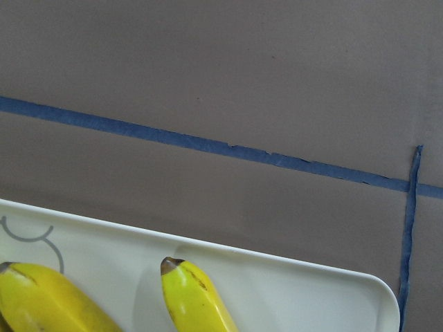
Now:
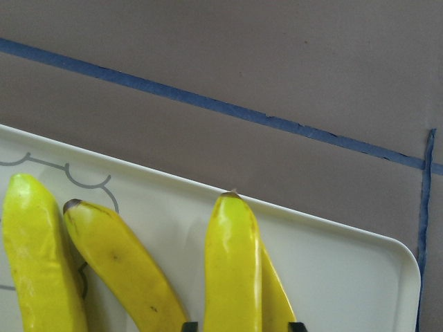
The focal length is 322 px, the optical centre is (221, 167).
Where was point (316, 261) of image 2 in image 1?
[285, 303]
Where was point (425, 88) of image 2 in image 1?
[411, 100]
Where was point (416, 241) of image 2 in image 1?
[398, 271]
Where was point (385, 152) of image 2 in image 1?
[364, 176]
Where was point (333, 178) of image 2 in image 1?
[304, 209]
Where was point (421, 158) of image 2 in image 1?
[405, 179]
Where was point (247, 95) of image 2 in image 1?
[206, 123]
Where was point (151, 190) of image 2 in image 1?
[99, 239]
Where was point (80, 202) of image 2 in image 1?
[9, 266]
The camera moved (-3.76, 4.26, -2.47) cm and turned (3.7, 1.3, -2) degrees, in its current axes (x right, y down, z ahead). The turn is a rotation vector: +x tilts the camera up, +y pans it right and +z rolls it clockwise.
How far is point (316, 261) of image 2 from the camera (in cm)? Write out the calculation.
Match in image 1: (285, 303)
Lens distortion: small
With the camera's turn undone = (285, 303) rotated by (-3.7, -1.3, 2) degrees = (274, 330)
Shift in y = 330 - 261 = 69 px
Pixels from centre = 330 - 167 = 163 px
Depth = (focal length * move down - pixels from centre * move ahead) / shift = (322 * 4.26 - 163 * (-2.47)) / 69 = (1371.72 - (-402.61)) / 69 = 1774.33 / 69 = 25.7 cm
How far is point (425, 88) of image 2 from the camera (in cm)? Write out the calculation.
Match in image 1: (411, 100)
Lens distortion: small
With the camera's turn undone = (411, 100) rotated by (-3.7, -1.3, 2) degrees = (401, 129)
Shift in y = 129 - 88 = 41 px
Pixels from centre = 129 - 167 = -38 px
Depth = (focal length * move down - pixels from centre * move ahead) / shift = (322 * 4.26 - (-38) * (-2.47)) / 41 = (1371.72 - 93.86) / 41 = 1277.86 / 41 = 31.2 cm
